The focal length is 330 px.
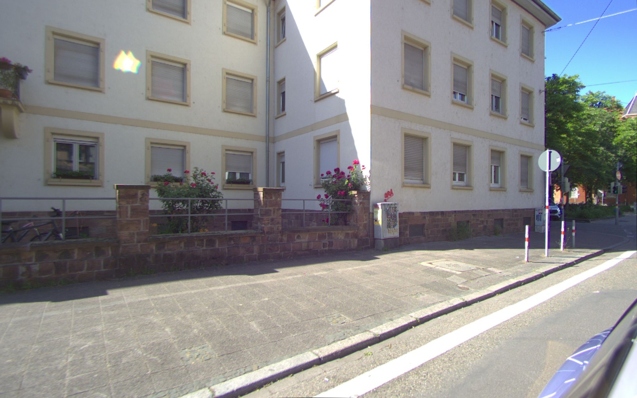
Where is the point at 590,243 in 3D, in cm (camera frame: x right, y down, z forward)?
(993, 169, 1183)

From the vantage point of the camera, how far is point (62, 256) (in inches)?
215

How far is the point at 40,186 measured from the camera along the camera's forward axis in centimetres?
996

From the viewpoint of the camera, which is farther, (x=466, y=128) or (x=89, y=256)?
(x=466, y=128)

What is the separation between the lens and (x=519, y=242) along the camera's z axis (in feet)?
37.5

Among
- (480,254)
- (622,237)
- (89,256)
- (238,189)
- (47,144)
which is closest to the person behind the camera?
(89,256)

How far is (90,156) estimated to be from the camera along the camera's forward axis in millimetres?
10967

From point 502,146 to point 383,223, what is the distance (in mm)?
8037

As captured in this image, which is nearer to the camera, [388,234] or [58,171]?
[388,234]

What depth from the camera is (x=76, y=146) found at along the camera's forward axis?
10602mm

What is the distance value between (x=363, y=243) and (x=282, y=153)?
6.42m

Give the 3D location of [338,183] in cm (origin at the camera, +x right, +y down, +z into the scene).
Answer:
(71, -32, 953)

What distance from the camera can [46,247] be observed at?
17.4 ft

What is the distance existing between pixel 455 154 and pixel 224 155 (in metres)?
8.86

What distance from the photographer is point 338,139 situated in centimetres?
1077

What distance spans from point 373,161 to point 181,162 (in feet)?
23.9

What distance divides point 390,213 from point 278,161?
21.1ft

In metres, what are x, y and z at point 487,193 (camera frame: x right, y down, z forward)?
(6.97, -0.05, 13.21)

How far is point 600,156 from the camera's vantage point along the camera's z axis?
31.4 metres

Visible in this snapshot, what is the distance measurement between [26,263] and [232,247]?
3365 mm

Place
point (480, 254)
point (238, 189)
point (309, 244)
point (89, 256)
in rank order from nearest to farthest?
point (89, 256), point (309, 244), point (480, 254), point (238, 189)

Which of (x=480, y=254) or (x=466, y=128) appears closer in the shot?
(x=480, y=254)

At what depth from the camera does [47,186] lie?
33.0 ft
